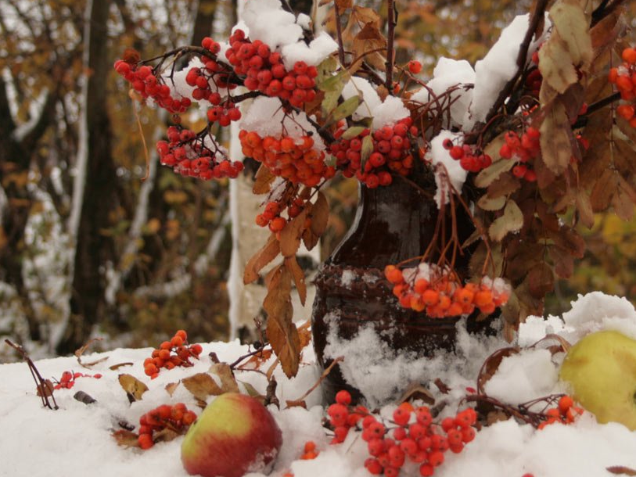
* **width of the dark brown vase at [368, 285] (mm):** 131
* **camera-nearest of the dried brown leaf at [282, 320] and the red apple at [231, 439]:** red apple
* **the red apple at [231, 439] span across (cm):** 7
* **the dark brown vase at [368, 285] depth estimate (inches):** 26
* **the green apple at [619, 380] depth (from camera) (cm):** 62
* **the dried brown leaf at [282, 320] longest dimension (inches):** 3
